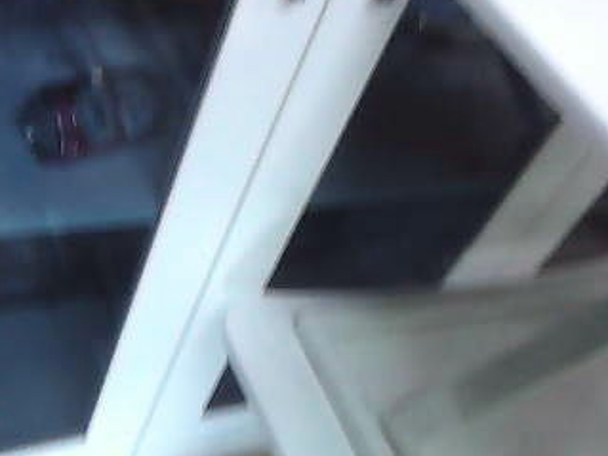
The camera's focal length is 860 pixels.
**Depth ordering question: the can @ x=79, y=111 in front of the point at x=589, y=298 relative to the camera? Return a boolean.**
true

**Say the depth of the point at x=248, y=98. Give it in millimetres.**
approx. 643 millimetres

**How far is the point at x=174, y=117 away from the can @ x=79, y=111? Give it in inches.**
approx. 2.9 inches

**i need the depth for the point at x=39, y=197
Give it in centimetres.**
approx. 67.1 centimetres

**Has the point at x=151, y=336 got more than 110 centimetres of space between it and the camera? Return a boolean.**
false

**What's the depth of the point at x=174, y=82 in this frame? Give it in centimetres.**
approx. 62.5 centimetres

